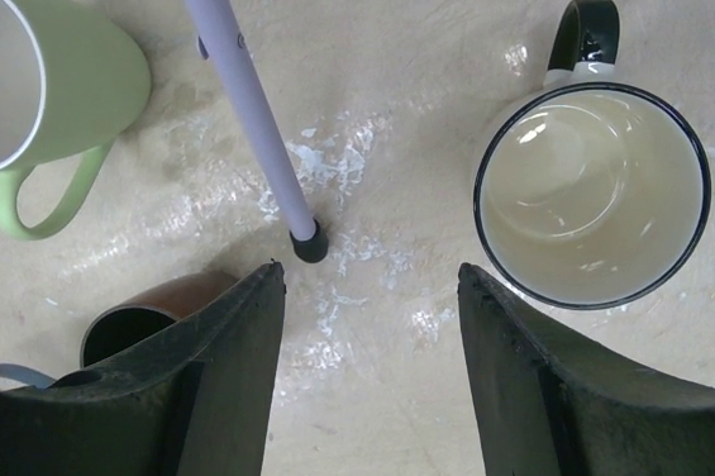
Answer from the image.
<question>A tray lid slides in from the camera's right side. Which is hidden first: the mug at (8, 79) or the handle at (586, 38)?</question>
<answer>the handle</answer>
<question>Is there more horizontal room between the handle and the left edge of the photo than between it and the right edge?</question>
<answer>yes</answer>
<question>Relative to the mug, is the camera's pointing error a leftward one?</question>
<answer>no</answer>
